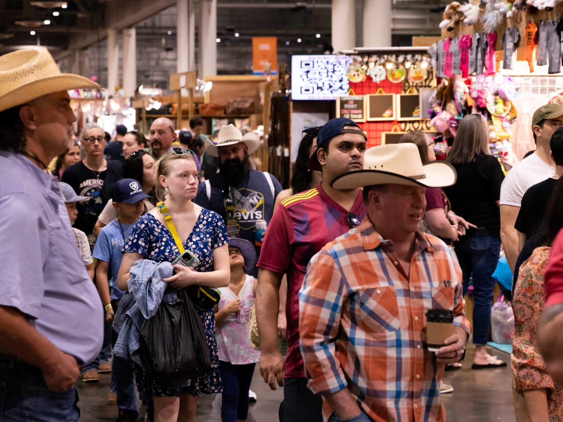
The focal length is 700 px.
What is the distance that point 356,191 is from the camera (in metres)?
2.92

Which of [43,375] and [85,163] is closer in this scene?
[43,375]

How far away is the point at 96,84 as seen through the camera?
2.15 metres

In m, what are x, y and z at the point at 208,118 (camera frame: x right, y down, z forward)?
(-1.55, -1.96, 14.95)

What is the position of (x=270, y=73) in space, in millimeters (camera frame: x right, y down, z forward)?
(-229, -2799, 14265)

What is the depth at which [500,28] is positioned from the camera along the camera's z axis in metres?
6.47

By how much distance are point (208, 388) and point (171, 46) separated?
95.1 ft

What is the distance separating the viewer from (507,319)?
6.61m

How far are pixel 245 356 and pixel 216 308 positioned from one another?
361 millimetres

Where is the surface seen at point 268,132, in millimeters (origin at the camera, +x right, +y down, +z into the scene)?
(-228, -1358, 12147)

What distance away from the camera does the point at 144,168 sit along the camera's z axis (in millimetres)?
5312

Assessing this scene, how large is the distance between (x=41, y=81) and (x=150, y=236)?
1.56 metres

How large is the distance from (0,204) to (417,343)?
4.06ft

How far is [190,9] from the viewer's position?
784 inches

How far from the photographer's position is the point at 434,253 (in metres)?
2.21

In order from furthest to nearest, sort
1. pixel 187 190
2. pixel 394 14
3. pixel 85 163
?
pixel 394 14 > pixel 85 163 > pixel 187 190

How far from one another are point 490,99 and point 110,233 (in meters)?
4.30

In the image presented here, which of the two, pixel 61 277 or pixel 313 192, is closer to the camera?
pixel 61 277

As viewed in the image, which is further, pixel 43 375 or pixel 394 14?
pixel 394 14

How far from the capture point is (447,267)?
2.21m

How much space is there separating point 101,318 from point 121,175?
4.00 m

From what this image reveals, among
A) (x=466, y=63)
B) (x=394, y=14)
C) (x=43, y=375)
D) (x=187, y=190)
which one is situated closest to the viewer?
(x=43, y=375)

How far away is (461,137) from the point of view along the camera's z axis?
19.1 ft
